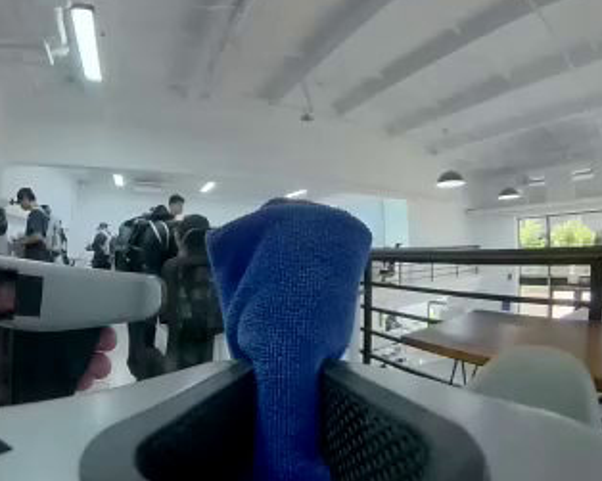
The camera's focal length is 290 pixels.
The depth at the point at column 489, row 50 is 321cm.
distance from the point at column 284, row 45 to the point at column 349, row 46 is roughly 89cm
Relative to the camera, the point at column 326, row 22 sits at a depth of 291cm.
